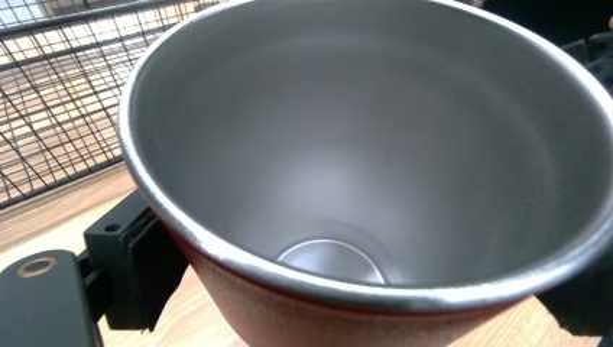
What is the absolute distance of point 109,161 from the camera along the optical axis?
8.96 inches

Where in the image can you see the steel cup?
(375, 166)

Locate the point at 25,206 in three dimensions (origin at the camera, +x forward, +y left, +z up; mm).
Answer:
(204, 184, -21)

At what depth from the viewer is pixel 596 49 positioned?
28.7cm

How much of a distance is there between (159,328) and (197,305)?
0.020 meters

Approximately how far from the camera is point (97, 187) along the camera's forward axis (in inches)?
8.57

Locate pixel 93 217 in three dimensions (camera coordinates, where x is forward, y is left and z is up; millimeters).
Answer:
(201, 137, -28)

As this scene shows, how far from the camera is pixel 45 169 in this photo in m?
0.226

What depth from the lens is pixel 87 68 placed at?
323 mm

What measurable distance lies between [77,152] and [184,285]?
150mm

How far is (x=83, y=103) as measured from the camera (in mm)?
280

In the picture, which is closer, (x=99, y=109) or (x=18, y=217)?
(x=18, y=217)

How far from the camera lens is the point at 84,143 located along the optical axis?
241 mm

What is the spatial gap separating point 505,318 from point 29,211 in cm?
29.2

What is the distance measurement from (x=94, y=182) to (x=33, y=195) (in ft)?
0.115

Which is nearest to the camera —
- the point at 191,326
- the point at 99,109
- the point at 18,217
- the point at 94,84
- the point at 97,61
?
the point at 191,326

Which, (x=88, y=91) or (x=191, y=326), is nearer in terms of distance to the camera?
(x=191, y=326)

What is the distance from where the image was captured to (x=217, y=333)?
0.158m
